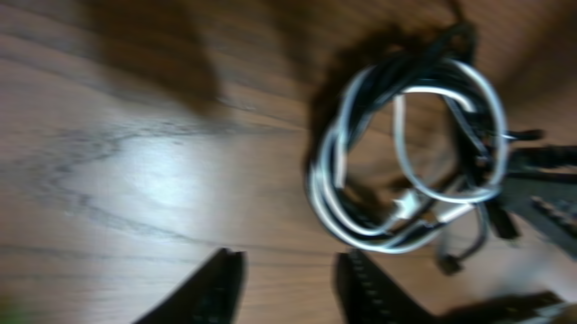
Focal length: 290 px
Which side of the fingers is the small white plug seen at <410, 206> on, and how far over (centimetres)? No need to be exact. Around 8 centimetres to the right.
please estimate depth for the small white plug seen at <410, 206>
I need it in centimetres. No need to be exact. About 18 centimetres.
